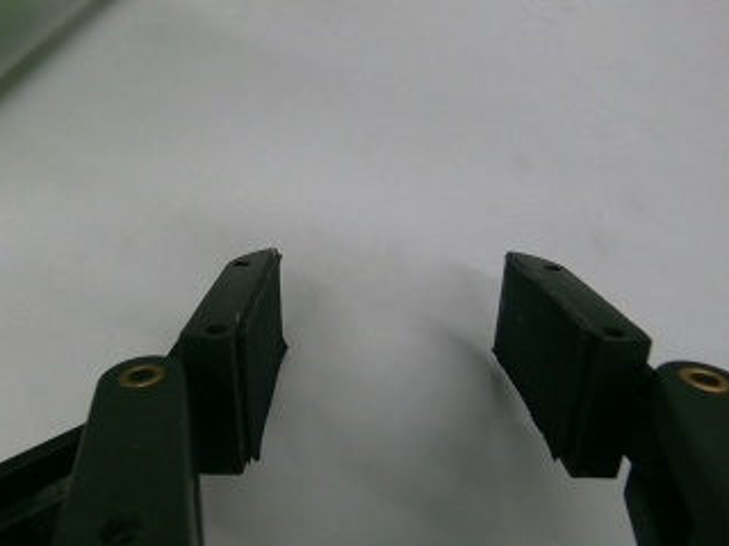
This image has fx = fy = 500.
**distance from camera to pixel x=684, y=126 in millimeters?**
roughly 164 mm

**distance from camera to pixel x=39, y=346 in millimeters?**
roughly 100 mm

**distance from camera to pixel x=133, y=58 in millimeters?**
roughly 147 mm

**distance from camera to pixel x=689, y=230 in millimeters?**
roughly 141 mm

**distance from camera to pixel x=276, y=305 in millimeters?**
roughly 91 mm

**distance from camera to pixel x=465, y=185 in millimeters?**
roughly 138 mm

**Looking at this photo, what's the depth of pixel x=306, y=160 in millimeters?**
roughly 135 mm

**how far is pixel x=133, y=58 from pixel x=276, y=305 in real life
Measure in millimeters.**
roughly 105 mm

